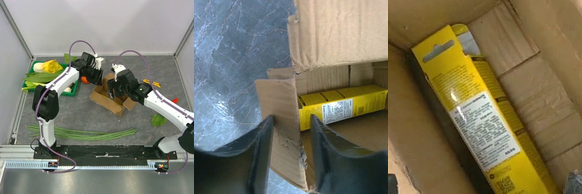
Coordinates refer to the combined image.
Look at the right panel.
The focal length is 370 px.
The estimated depth of the yellow carton at (487, 137) from the camera is 28 cm.
Looking at the spot at (530, 151) and the spot at (393, 0), what sits nearer the lens is the spot at (393, 0).
The depth of the spot at (517, 128) is 29 cm.
Along the camera's viewing axis, the spot at (404, 101) is 25 cm out.
The spot at (430, 192) lies at roughly 20 cm from the camera.
